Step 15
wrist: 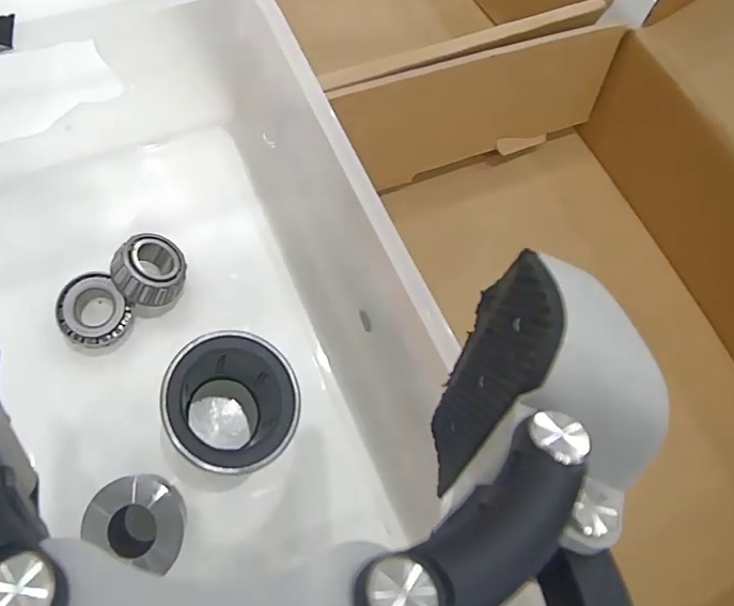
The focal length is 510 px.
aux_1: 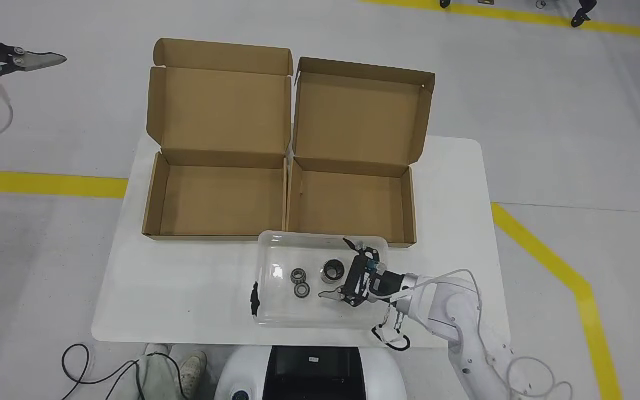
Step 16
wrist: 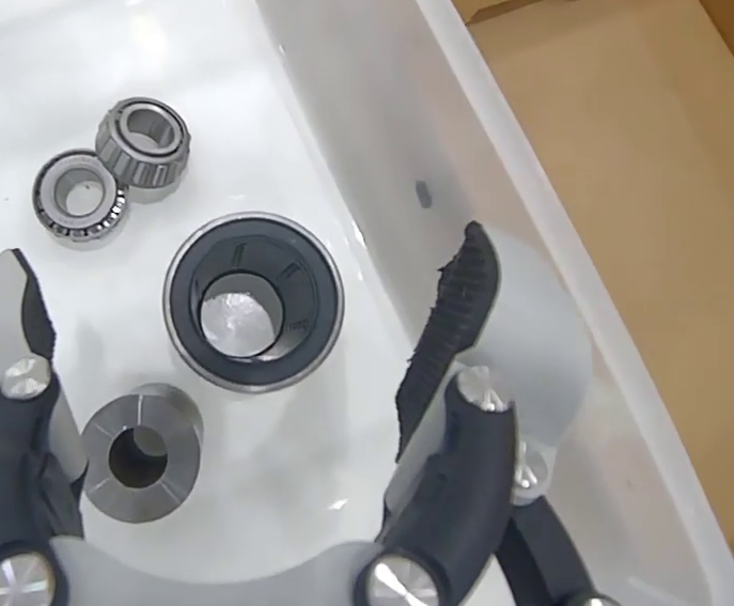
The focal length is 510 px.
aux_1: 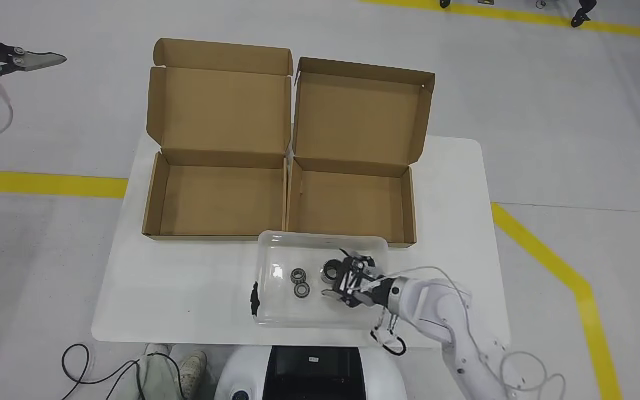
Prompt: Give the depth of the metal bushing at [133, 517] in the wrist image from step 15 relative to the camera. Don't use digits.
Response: one hundred eighty-nine millimetres

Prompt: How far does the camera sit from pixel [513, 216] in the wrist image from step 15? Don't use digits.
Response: three hundred twenty millimetres

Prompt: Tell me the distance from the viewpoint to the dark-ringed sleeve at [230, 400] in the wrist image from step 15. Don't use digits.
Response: two hundred forty-six millimetres

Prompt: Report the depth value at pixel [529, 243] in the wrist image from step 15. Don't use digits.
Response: three hundred eighteen millimetres

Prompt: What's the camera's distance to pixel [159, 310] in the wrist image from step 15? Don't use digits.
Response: two hundred forty-nine millimetres

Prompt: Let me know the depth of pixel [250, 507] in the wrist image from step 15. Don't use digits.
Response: two hundred thirty-nine millimetres

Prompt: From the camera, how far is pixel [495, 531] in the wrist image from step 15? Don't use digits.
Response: seventy-five millimetres

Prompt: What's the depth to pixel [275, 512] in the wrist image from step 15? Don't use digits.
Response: two hundred forty-one millimetres

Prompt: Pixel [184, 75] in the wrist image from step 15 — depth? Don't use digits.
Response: two hundred thirty-six millimetres

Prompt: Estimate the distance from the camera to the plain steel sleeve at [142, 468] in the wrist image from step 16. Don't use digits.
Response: one hundred fifty-nine millimetres

